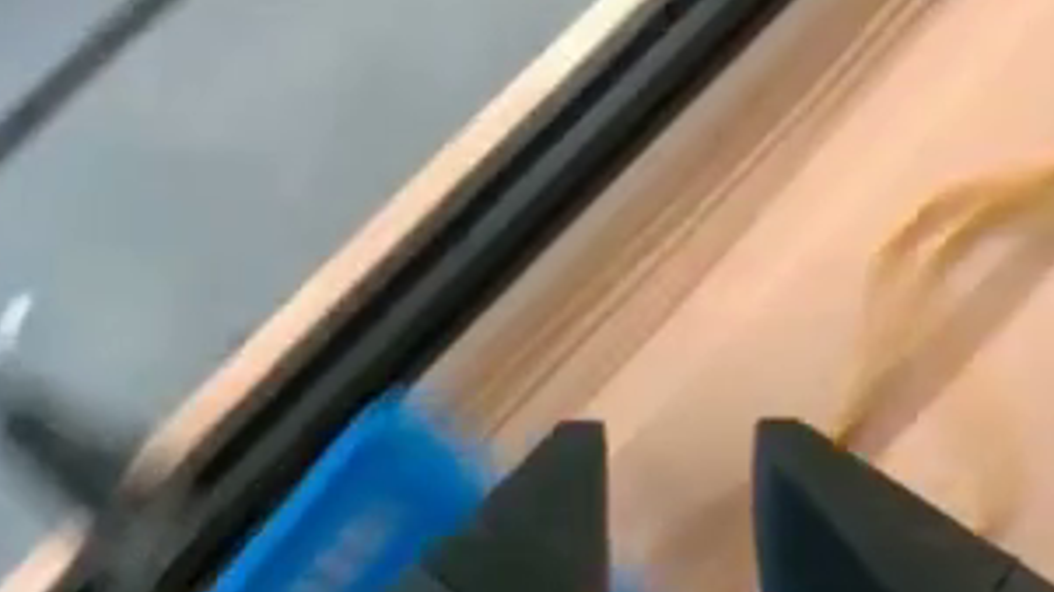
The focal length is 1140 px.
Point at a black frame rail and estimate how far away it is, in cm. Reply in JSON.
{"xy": [166, 544], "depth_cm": 24.8}
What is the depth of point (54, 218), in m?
1.557
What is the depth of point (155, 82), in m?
1.615
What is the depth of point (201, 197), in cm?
149.7
